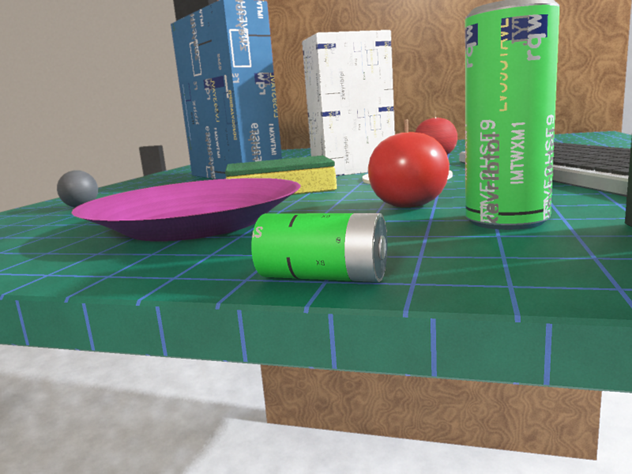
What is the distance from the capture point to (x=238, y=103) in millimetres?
596

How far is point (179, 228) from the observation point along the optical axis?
13.16 inches

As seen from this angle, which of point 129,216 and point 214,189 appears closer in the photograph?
point 129,216

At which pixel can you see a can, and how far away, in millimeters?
(510, 112), 291 millimeters

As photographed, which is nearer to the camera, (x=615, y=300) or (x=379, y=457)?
(x=615, y=300)

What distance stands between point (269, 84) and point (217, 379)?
115.6 centimetres

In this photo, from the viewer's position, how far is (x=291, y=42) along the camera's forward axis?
1033 mm

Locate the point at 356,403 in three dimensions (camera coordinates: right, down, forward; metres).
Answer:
(0.100, 0.409, 1.220)

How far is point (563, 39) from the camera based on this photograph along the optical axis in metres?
0.897

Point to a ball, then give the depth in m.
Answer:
[77,188], 0.510 m

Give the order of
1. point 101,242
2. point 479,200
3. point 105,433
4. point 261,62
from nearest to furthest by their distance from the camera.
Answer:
point 479,200 < point 101,242 < point 261,62 < point 105,433

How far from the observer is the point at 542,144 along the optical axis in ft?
0.973

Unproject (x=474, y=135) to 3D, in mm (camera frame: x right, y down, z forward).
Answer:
(99, -63, 309)

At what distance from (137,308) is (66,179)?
33.3 centimetres

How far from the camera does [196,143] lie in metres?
0.706

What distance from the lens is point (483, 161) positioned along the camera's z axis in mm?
307

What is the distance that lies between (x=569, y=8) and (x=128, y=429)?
140.6 centimetres

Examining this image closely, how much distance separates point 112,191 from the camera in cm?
64.0

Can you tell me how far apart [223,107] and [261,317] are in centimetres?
45.2
